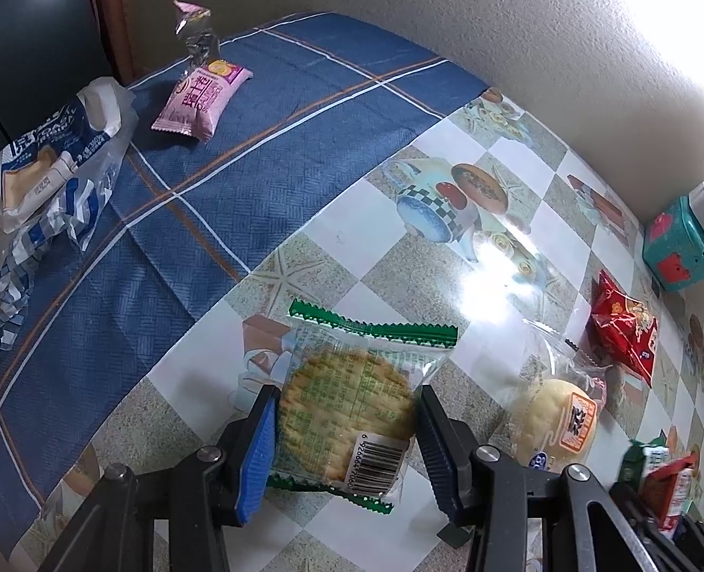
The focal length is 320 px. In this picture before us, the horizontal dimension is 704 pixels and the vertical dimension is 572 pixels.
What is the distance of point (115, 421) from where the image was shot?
0.128 metres

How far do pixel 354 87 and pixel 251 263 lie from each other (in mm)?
206

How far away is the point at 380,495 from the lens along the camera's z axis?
0.095 meters

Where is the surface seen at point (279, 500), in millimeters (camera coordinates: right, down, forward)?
(-35, 104, 129)

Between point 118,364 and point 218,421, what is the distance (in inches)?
2.66

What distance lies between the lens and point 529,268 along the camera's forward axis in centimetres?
21.1

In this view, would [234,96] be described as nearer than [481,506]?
No

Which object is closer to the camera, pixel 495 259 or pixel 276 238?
pixel 276 238

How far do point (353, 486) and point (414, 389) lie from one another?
1.58 inches

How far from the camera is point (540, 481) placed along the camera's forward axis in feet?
0.203

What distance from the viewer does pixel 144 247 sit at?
170 millimetres

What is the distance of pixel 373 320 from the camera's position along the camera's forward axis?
175 millimetres

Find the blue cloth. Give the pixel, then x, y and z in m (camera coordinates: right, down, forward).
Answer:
(241, 170), at (-0.075, -0.081, 0.204)

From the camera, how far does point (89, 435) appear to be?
120 mm

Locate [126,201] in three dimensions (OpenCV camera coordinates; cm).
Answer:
(-15.6, -6.3, 18.1)

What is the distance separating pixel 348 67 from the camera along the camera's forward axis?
0.283 meters

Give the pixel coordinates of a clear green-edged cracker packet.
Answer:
(351, 412)

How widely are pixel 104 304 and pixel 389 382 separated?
168 millimetres

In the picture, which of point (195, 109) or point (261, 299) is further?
point (195, 109)

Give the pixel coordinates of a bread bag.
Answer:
(51, 170)

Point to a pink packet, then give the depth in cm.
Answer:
[204,96], 19.2 cm
